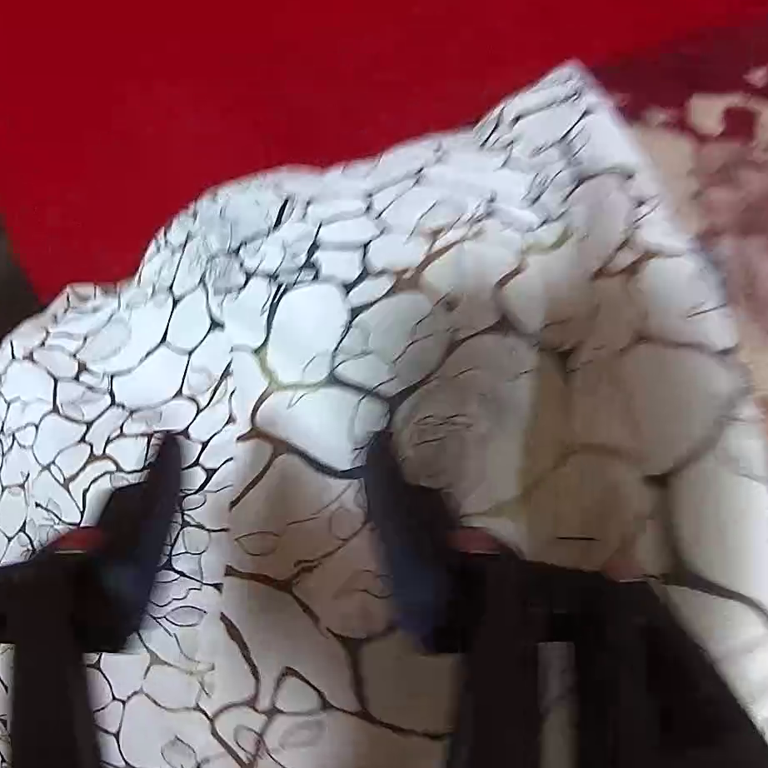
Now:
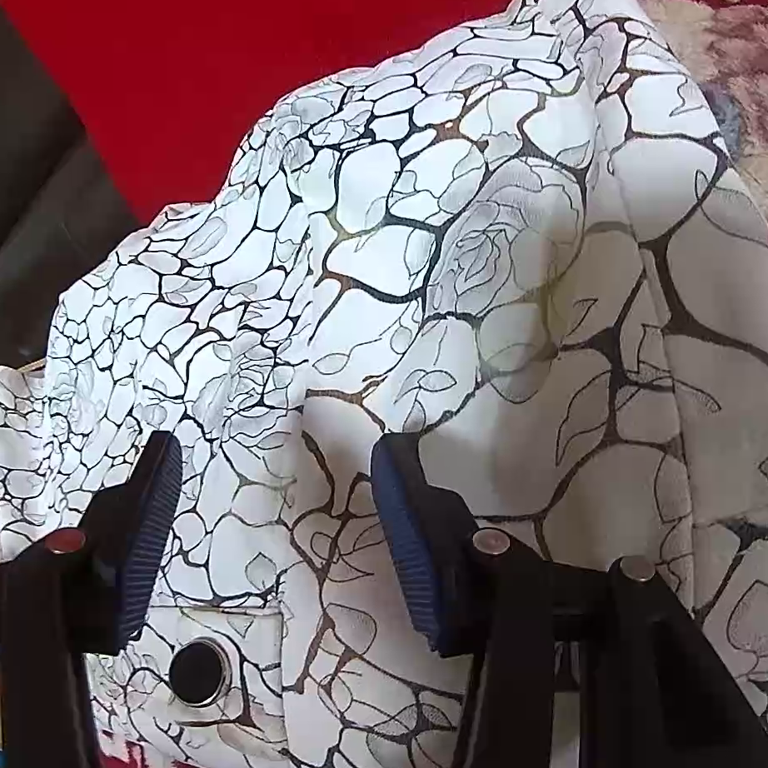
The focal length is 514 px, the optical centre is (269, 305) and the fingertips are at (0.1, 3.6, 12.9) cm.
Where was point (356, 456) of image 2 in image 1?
[289, 652]
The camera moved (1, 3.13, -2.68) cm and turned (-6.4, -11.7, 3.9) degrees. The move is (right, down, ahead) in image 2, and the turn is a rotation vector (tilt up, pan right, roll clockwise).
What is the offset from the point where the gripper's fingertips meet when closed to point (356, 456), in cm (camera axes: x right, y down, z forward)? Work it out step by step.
Same point in image 1: (289, 652)
Lens distortion: too large to triangulate
Depth by eye ≈ 14.3 cm
Right of the camera ≈ 2.5 cm
Down from the camera ≈ 4.4 cm
From the fingertips = (right, down, depth) − fingertips = (2.5, 4.4, 14.3) − (0.1, 3.6, 12.9) = (2.4, 0.8, 1.4) cm
Would closing now pinch that exact spot? maybe
